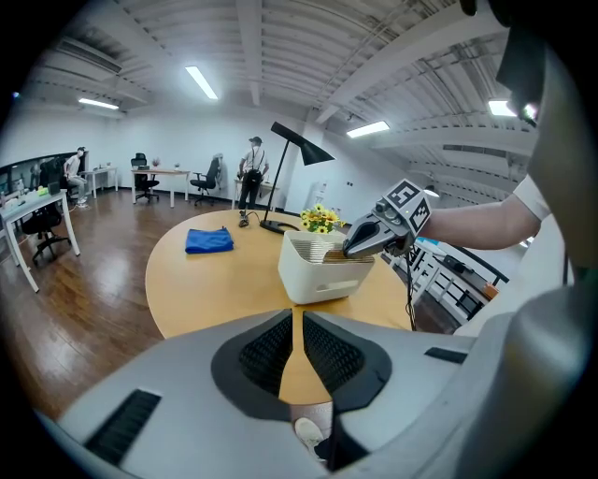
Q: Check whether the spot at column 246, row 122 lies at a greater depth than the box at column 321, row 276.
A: yes
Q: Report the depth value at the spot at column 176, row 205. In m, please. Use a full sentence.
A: The spot at column 176, row 205 has a depth from the camera of 2.284 m.
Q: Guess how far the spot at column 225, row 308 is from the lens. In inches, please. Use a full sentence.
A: In this image, the depth of the spot at column 225, row 308 is roughly 8.1 in.
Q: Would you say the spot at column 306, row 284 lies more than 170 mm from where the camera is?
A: yes
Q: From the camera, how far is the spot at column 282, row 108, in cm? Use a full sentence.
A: In this image, the depth of the spot at column 282, row 108 is roughly 250.8 cm.
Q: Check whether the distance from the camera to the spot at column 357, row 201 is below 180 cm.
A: no
